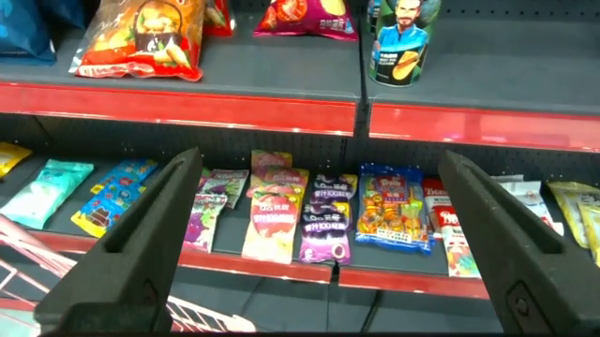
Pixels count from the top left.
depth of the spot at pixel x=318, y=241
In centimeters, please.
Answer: 67.2 centimeters.
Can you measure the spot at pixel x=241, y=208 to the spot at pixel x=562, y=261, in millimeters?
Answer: 711 millimeters.
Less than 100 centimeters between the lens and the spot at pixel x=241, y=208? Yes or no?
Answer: Yes.
